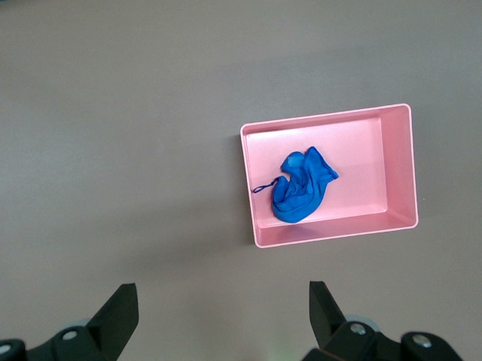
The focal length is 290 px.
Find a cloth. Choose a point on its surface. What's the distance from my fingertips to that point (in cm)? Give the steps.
Where the fingertips would meet: pixel (223, 287), depth: about 16.4 cm
Cloth: pixel (301, 188), depth: about 62.8 cm
Ahead = object depth - fingertip depth = 62.8 - 16.4 = 46.4 cm
Right of the fingertips: about 13.7 cm
Down from the fingertips: about -4.5 cm
Distance = sqrt(ahead^2 + right^2 + down^2) = sqrt(46.4^2 + 13.7^2 + (-4.5)^2) = 48.6 cm
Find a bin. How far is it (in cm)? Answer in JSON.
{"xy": [399, 173], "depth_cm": 59.3}
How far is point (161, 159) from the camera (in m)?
0.646
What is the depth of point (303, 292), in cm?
68.4
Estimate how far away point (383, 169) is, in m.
0.647
